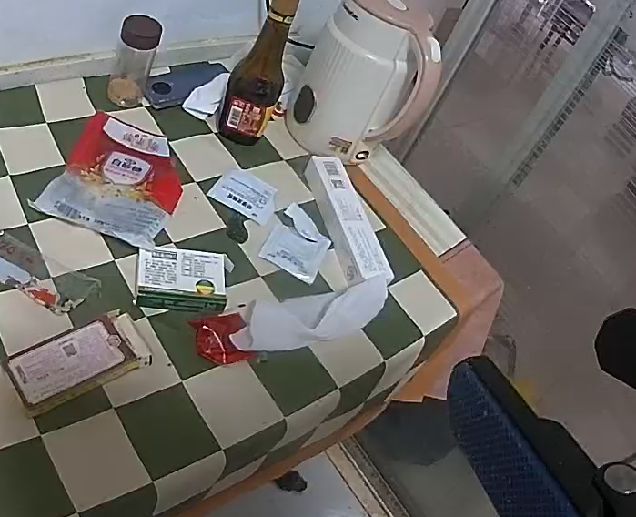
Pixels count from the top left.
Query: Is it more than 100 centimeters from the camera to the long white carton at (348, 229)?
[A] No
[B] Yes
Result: A
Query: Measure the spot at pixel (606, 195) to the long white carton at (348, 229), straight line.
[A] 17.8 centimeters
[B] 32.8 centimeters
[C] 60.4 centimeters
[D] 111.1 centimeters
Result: B
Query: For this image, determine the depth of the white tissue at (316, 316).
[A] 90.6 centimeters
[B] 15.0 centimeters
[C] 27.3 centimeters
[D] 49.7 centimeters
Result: D
